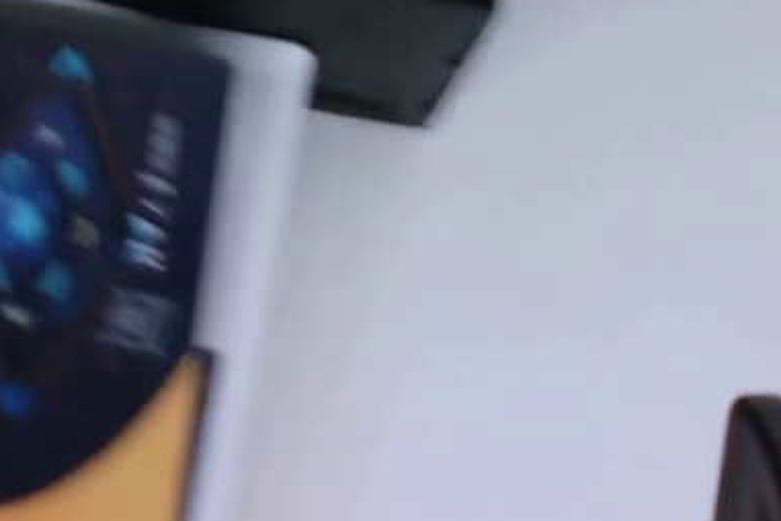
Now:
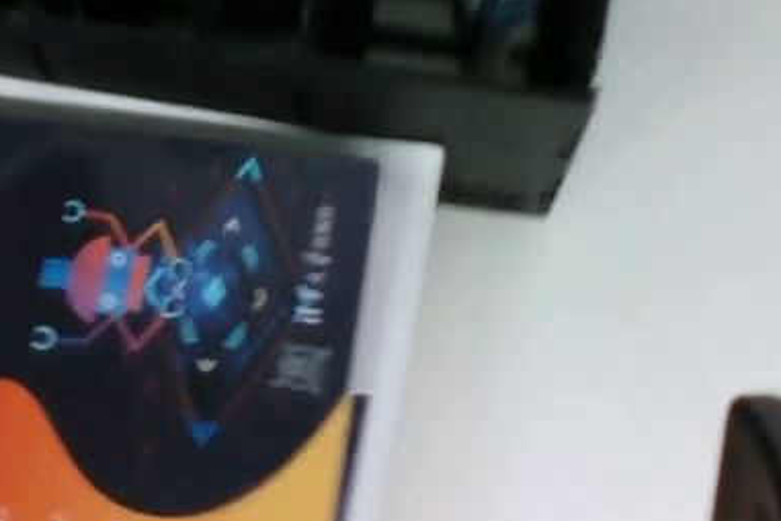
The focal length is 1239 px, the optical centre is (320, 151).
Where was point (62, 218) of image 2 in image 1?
out of view
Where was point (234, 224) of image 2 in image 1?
[50, 134]
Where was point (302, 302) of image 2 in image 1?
[136, 235]
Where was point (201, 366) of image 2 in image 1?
[10, 315]
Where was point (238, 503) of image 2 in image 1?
[52, 486]
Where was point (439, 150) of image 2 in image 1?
[307, 53]
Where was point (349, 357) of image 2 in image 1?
[194, 307]
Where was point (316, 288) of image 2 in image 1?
[155, 221]
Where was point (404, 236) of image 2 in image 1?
[261, 152]
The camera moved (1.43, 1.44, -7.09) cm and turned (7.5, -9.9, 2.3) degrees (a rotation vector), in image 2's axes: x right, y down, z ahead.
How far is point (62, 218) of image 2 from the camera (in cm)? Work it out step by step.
In image 1: out of view, so can't triangulate
Depth ≈ 37.0 cm
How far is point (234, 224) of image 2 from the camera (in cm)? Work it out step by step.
In image 1: (50, 134)
Lens distortion: small
With the camera's turn undone = (50, 134) rotated by (-7.5, 9.9, -2.3) degrees = (270, 302)
Disparity in y = 302 − 224 = 78 px
Pixels from centre = 302 − 151 = 151 px
Depth = (focal length × move down − pixels from centre × move ahead) / disparity = (1239 × 1.44 − 151 × (-7.09)) / 78 = (1784.16 − (-1070.59)) / 78 = 2854.75 / 78 = 36.6 cm
